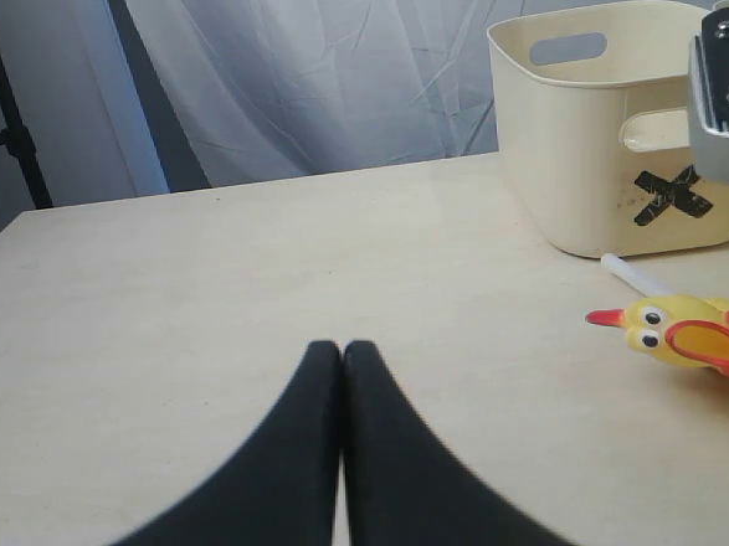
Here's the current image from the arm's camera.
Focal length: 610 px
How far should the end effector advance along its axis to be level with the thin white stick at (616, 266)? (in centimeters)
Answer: 31.3cm
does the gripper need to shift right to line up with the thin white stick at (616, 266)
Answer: yes
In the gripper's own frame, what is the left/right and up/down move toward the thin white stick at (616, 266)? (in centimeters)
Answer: right: 20.4cm and down: 11.9cm
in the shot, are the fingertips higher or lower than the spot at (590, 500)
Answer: higher
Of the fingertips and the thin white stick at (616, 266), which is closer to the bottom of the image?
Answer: the fingertips
